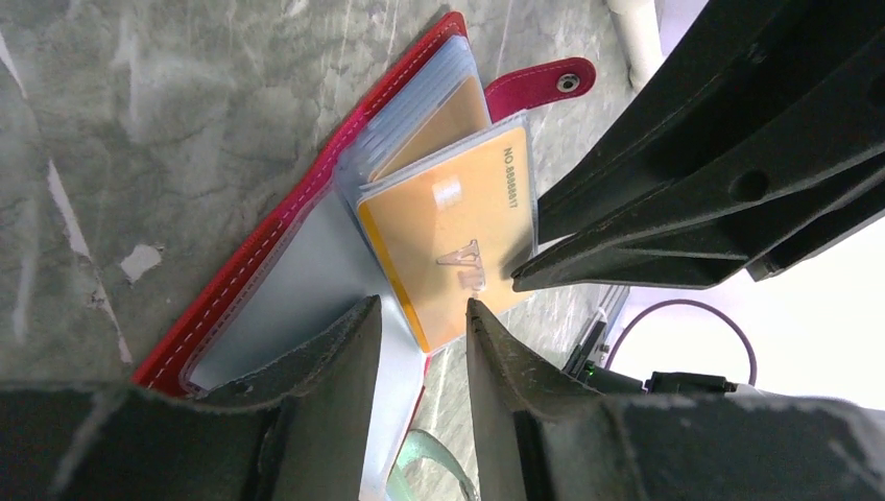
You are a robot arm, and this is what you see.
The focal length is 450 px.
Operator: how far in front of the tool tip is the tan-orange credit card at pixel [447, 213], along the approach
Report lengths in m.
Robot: 0.018 metres.
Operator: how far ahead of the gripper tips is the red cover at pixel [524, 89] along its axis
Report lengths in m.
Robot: 0.086 metres.
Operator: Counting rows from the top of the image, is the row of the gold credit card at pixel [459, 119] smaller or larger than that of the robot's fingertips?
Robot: Smaller.
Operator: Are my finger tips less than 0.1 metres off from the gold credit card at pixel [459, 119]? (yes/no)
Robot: Yes.
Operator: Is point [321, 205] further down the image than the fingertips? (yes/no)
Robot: No.
